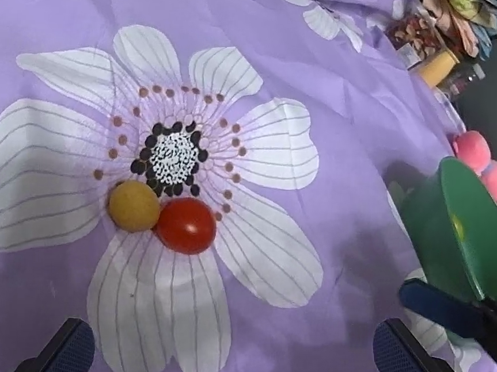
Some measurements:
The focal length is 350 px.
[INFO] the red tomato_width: 0.03 meters
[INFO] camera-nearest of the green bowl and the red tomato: the red tomato
